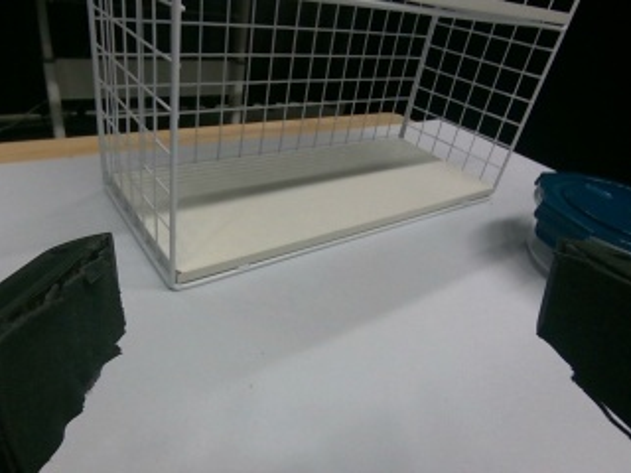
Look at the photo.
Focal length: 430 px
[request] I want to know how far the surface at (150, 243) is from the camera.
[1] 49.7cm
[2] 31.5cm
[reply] [2]
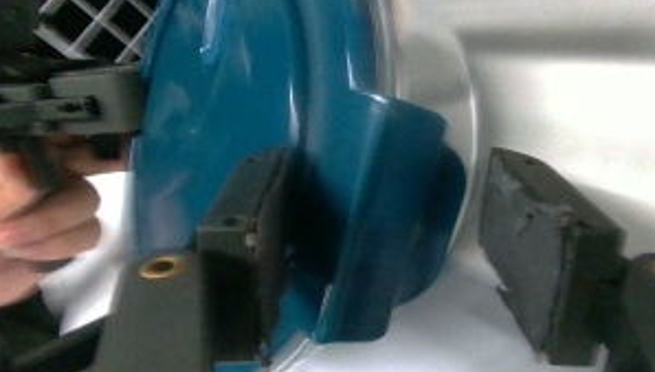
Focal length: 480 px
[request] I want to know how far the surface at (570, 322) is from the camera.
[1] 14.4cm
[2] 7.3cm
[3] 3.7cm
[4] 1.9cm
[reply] [2]
